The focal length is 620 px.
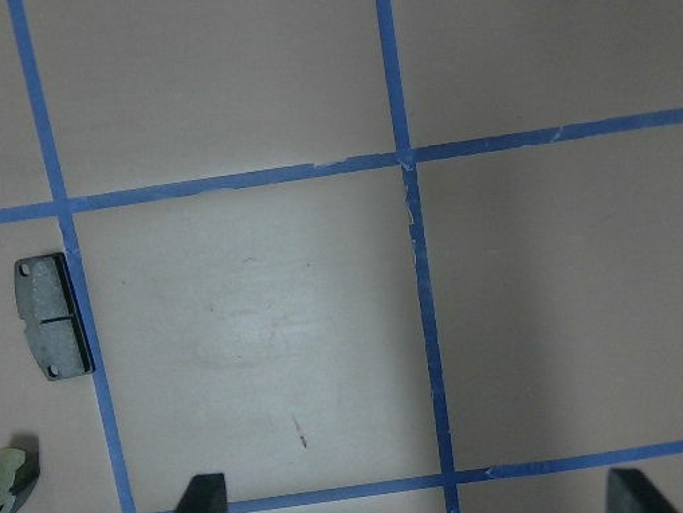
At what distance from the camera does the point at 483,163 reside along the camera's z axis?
425 mm

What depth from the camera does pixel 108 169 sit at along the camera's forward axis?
0.435 meters

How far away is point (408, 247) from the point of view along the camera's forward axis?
1.429ft

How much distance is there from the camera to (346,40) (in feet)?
1.364

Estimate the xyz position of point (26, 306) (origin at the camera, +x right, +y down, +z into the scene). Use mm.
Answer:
(-221, 35, 446)

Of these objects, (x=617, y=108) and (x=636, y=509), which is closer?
(x=636, y=509)

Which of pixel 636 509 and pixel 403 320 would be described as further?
pixel 403 320

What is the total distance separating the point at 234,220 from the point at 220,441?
0.164 meters

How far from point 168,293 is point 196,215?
0.196 ft

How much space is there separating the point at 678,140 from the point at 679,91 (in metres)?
0.032

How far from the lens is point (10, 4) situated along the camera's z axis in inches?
16.54

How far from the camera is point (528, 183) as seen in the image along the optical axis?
16.76 inches

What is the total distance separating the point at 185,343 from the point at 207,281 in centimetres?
4.8

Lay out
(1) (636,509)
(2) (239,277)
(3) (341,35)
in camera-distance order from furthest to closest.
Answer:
(2) (239,277), (3) (341,35), (1) (636,509)

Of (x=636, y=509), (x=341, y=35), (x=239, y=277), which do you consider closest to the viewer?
(x=636, y=509)

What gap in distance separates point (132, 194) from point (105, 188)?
0.019 meters

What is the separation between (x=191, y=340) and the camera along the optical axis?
0.452 metres

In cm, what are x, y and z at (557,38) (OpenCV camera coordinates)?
(14.4, -14.5, 41.0)

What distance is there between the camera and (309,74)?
420 mm

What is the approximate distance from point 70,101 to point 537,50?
12.44 inches

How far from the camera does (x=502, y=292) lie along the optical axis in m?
0.438

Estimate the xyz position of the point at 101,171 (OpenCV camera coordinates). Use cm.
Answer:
(-16.5, -5.9, 43.5)

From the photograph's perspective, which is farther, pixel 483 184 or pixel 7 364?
pixel 7 364
